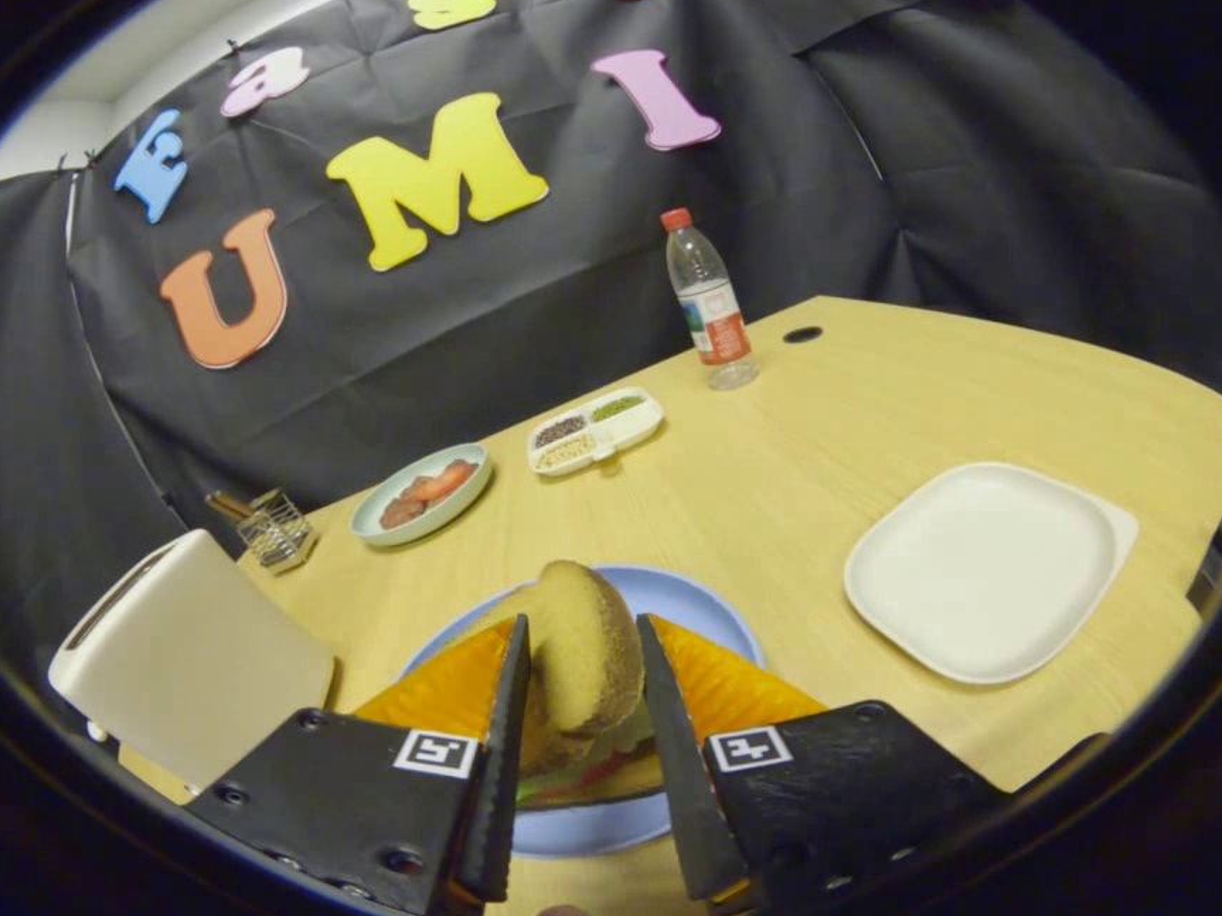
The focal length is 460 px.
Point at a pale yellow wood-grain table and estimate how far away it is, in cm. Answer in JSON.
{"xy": [809, 466], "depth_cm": 31.4}
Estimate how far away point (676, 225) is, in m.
0.45
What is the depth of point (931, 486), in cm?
21.4
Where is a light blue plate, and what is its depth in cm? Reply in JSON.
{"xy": [684, 609], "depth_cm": 21.6}
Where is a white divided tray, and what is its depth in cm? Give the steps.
Pixel: (595, 431)
Edges: (528, 460), (659, 402)
Size in pixels = sqrt((659 - 528)^2 + (460 - 402)^2) = 143 px
Real size: about 16.7 cm
Distance from the camera = focal length * real size / size in pixels = 460 * 16.7 / 143 = 53.7 cm
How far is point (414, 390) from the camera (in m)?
0.79
